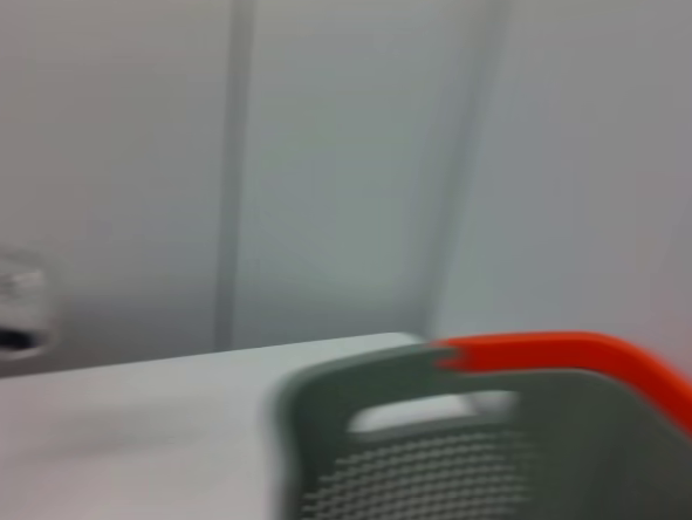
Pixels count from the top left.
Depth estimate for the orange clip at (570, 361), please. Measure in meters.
0.472
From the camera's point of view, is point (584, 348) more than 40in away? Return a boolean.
False
